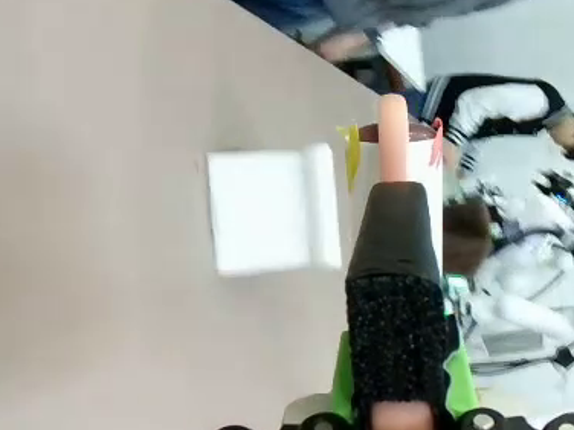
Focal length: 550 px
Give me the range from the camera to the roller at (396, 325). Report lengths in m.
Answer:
Roughly 0.103 meters from the viewpoint.
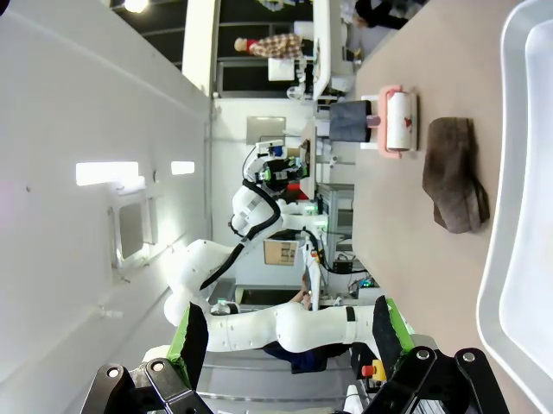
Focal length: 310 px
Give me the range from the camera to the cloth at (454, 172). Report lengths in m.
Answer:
Roughly 0.352 meters from the viewpoint.
